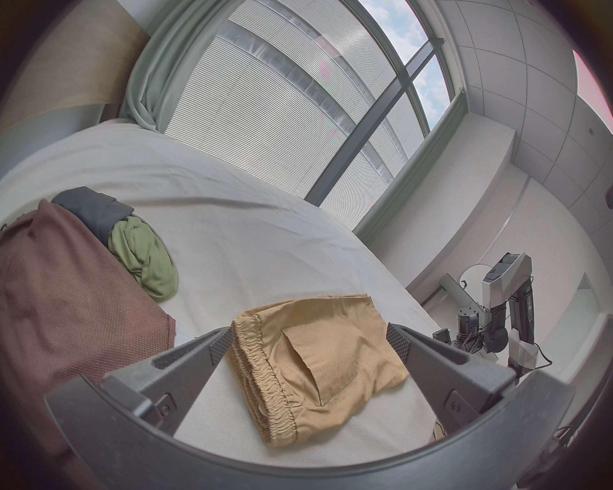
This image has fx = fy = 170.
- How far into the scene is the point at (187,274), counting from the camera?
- 0.228 m
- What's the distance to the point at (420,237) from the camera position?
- 1.777 m
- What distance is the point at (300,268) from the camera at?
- 0.458 m
